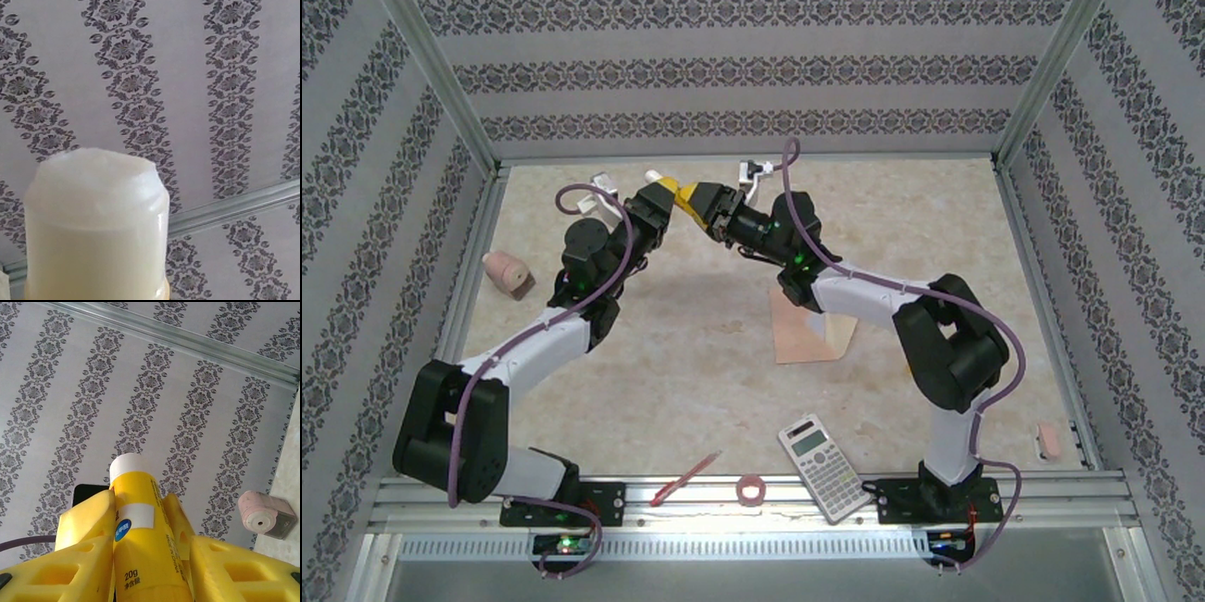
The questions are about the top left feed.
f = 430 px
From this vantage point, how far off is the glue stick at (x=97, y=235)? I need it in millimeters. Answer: 59 mm
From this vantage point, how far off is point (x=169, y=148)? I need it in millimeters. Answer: 708 mm
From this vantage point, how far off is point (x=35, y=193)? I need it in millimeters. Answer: 62 mm
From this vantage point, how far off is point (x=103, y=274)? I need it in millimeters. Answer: 60 mm
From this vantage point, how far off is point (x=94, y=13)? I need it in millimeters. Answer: 475 mm
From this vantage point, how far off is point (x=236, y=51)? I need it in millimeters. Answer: 584 mm
